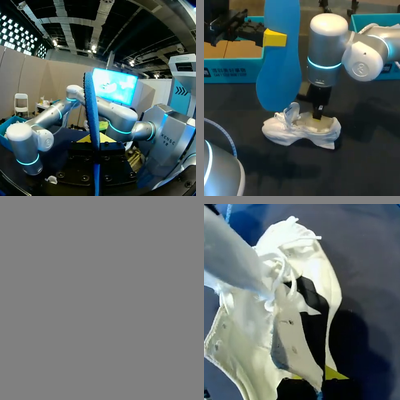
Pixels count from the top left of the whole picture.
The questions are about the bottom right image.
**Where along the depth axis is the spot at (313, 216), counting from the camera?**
20.5 cm

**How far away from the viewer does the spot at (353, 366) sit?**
14.8 cm

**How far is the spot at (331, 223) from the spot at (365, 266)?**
10.3 cm

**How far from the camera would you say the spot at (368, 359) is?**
14.4 cm

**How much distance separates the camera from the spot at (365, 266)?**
16.4 cm

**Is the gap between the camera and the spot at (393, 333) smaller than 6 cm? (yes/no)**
no

